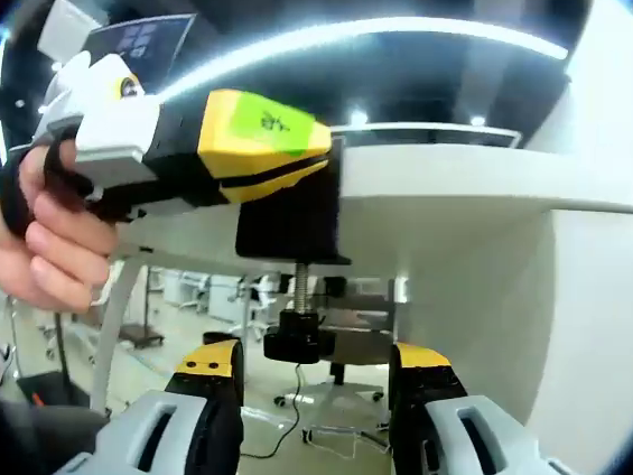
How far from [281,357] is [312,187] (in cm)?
7.7

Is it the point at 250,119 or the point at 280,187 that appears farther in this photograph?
the point at 280,187

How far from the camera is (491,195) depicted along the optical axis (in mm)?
79

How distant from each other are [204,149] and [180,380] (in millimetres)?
80

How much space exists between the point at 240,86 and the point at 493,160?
327.5cm

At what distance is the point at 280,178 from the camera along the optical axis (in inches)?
3.55

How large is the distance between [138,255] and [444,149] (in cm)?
73.0

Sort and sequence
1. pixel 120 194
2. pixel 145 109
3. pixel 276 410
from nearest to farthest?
pixel 145 109 < pixel 120 194 < pixel 276 410

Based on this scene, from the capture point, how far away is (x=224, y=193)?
93mm

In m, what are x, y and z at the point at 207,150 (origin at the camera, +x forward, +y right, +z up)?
(0.062, -0.032, 0.026)

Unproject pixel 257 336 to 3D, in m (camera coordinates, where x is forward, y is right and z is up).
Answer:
(2.289, -0.625, -1.047)

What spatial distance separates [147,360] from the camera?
118.9 cm

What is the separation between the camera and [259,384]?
48.83 inches

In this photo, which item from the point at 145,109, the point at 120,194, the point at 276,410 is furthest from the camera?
the point at 276,410

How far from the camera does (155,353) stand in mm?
1348

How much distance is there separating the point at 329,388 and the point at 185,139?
1.33 metres

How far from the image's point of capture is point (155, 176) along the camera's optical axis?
69mm

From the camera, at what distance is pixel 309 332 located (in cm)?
10.1

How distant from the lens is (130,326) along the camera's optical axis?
4.871 feet

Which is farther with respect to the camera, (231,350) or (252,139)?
(231,350)

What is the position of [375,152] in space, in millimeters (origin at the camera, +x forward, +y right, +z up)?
(97, 26, 37)

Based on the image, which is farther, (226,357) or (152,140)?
(226,357)

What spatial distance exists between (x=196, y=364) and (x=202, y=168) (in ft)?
0.24
